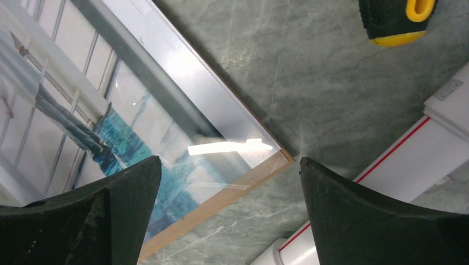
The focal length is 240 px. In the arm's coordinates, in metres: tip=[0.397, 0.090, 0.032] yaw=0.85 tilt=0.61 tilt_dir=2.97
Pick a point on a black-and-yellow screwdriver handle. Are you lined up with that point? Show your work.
Black-and-yellow screwdriver handle: pixel (395, 19)
Going straight down, the gripper lands at: (240, 149)
Gap right in the picture ≈ 0.074 m
Gap up in the picture ≈ 0.078 m
Picture right, in the arm's axes = (cos(yaw), sin(yaw)) = (cos(0.85), sin(0.85)) = (0.660, 0.751)
Picture up, in the arm's axes = (-sin(yaw), cos(yaw)) = (-0.751, 0.660)
Move = gap right × picture right + gap up × picture up = 0.074 × (0.660, 0.751) + 0.078 × (-0.751, 0.660) = (-0.010, 0.107) m
New position = tip + move = (0.397, 0.090) + (-0.010, 0.107) = (0.387, 0.197) m
Length of the move = √((-0.010)² + 0.107²) = 0.107 m
Lined up (within 0.02 m)? 0.107 ≥ 0.02, so no
